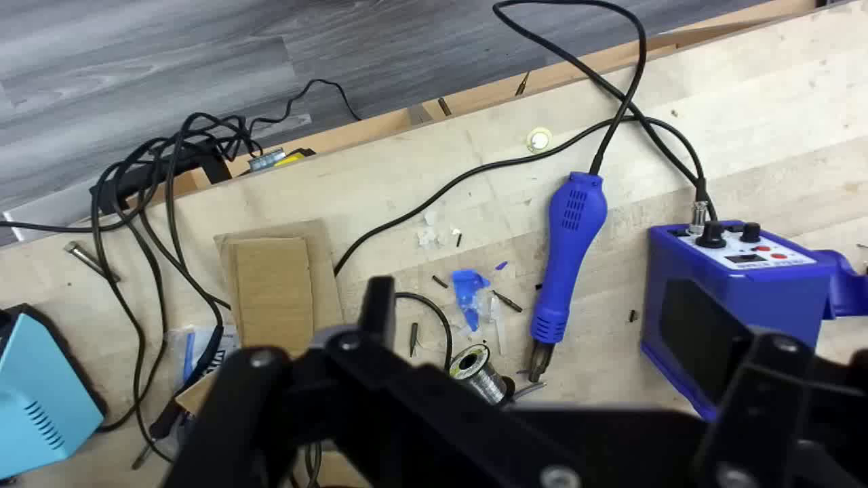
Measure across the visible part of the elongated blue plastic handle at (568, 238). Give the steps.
Real span ≈ 18.2 cm
Endpoints: (535, 338), (590, 174)
Apparent span = sqrt((590 - 535)^2 + (338 - 174)^2) = 173 px
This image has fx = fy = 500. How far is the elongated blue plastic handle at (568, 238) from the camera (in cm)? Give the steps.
Distance = focal length * real span / apparent span = 500 * 18.2 / 173 = 52.6 cm
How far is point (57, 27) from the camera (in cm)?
125.8
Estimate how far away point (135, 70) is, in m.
1.301
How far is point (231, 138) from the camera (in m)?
0.734
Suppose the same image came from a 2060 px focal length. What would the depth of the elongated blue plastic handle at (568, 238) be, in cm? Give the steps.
Distance = focal length * real span / apparent span = 2060 * 18.2 / 173 = 216.7 cm
